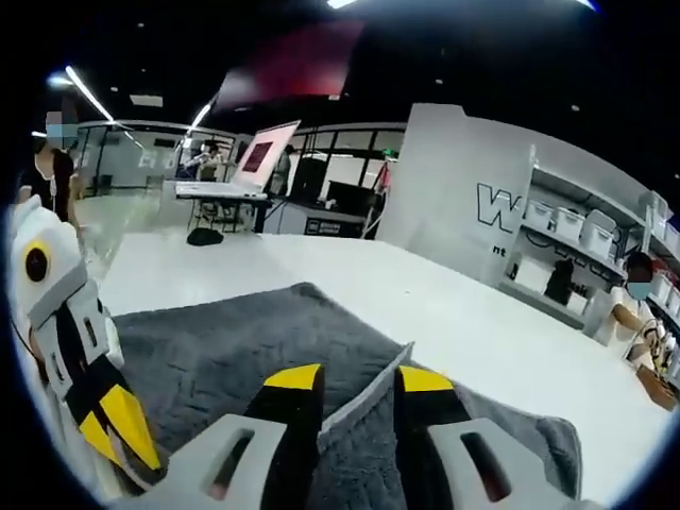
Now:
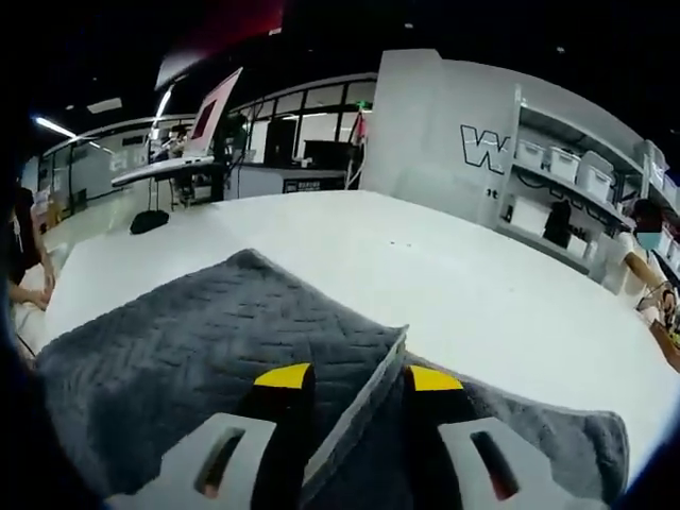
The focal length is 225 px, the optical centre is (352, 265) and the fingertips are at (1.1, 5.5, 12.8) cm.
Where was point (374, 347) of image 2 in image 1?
[384, 359]
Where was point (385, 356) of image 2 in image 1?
[391, 362]
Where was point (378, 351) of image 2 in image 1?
[386, 361]
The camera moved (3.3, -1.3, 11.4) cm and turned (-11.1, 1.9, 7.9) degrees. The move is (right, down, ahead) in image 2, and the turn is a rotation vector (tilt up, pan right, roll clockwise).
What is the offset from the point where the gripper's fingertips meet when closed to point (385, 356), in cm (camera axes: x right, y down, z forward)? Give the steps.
In image 1: (391, 362)
Lens distortion: small
With the camera's turn undone = (391, 362) rotated by (11.1, -1.9, -7.9) degrees = (391, 308)
Disparity in y = 308 - 356 = -48 px
Pixels from centre = 308 - 265 = 43 px
Depth = (focal length * move down - pixels from centre * move ahead) / disparity = (225 * (-1.3) - 43 * 11.4) / (-48) = (-292.5 - 490.2) / (-48) = -782.7 / (-48) = 16.3 cm
Right of the camera: about 2.5 cm
Down from the camera: about 7.1 cm
From the fingertips = (right, down, depth) - fingertips = (2.5, 7.1, 16.3) - (1.1, 5.5, 12.8) = (1.4, 1.6, 3.5) cm
Would closing now pinch that exact spot? no
